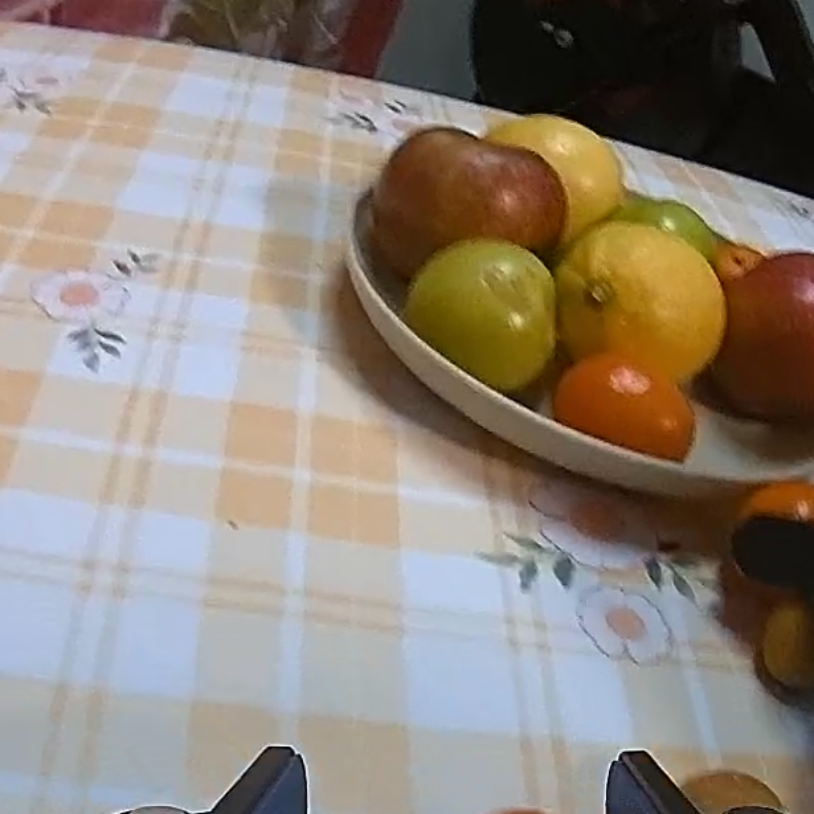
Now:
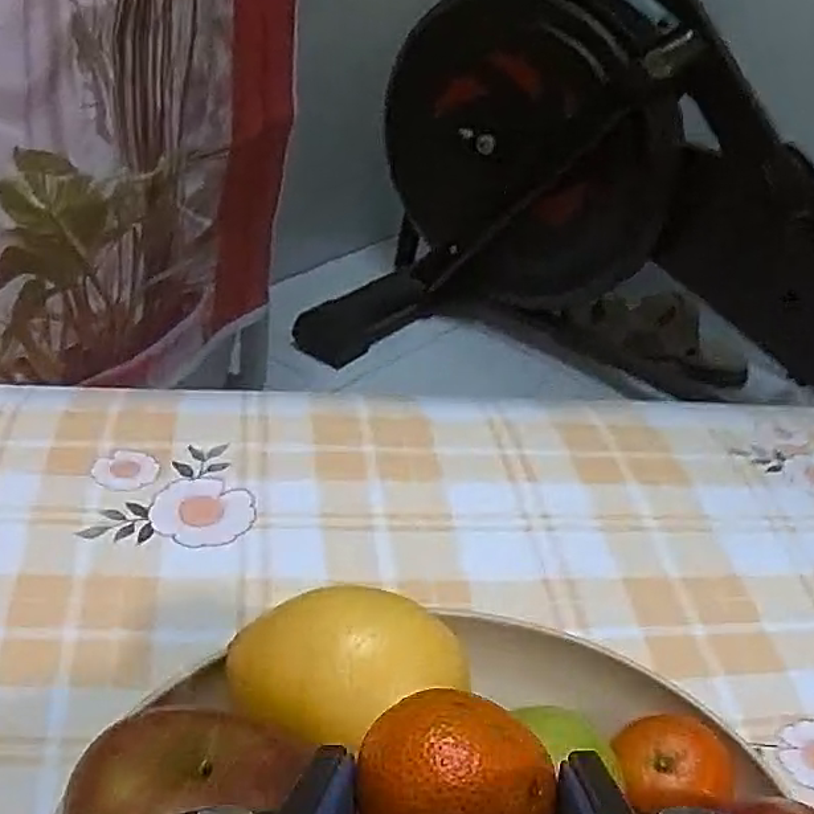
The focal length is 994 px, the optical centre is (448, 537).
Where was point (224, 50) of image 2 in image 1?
out of view
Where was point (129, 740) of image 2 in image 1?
[436, 129]
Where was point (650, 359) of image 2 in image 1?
hidden
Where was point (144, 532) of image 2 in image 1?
[368, 129]
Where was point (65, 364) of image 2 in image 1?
hidden
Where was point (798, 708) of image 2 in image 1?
out of view
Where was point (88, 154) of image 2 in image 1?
out of view
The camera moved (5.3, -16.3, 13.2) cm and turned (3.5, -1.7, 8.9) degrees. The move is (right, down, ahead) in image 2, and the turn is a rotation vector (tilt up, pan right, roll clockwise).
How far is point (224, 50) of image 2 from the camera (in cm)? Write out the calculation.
In image 1: out of view, so can't triangulate
Depth by eye ≈ 79.3 cm
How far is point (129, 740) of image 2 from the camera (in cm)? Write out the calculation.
In image 1: (436, 129)
Lens distortion: too large to triangulate
Depth by eye ≈ 20.1 cm
